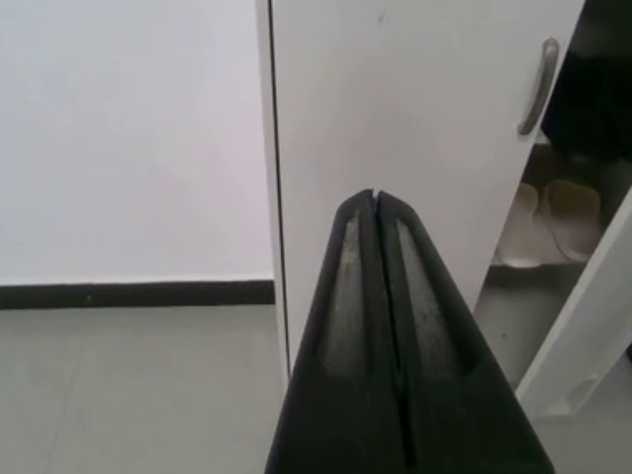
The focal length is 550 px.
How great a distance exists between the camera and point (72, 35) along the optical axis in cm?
64.6

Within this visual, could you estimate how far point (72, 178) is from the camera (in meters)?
0.795

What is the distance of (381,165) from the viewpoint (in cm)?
46.3

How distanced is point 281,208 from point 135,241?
48.2 cm

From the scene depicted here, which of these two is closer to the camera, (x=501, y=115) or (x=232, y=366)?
(x=501, y=115)

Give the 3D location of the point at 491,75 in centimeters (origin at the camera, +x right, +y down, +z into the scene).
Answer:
(13.3, -12.2, 40.9)

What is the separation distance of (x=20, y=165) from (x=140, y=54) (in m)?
0.261

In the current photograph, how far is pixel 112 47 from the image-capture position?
65.5 cm

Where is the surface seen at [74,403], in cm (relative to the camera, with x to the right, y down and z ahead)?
(-38.2, 26.3, 88.0)

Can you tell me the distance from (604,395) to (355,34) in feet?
2.610

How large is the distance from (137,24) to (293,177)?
321 mm

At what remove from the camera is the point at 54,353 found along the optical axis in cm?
93.5

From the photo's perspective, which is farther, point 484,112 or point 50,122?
point 50,122

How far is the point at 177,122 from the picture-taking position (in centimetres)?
73.0

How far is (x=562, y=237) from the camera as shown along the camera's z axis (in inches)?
27.72

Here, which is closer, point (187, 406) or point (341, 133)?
point (341, 133)

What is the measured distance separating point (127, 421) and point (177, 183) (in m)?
0.380

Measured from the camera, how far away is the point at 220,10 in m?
0.625

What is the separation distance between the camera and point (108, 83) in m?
0.689

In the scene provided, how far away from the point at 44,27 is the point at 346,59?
0.435 metres

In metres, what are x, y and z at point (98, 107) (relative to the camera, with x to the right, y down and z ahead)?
(-0.279, -0.167, 0.712)
